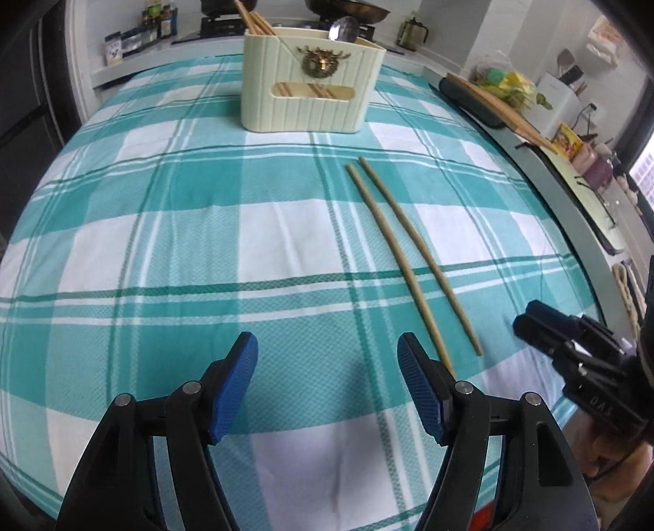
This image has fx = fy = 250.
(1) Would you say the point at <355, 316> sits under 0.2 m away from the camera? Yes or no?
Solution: Yes
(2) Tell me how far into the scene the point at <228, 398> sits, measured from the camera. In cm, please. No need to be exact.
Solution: 8 cm
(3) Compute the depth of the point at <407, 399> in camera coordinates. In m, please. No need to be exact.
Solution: 0.14 m
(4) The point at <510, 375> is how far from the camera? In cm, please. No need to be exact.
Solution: 16 cm
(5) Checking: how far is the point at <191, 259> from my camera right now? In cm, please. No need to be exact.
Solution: 17 cm
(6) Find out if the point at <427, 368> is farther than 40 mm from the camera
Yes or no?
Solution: Yes
